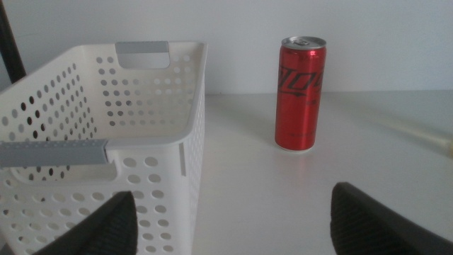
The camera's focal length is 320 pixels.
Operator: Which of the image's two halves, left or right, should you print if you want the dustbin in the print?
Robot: Left.
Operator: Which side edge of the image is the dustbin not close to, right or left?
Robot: Right.
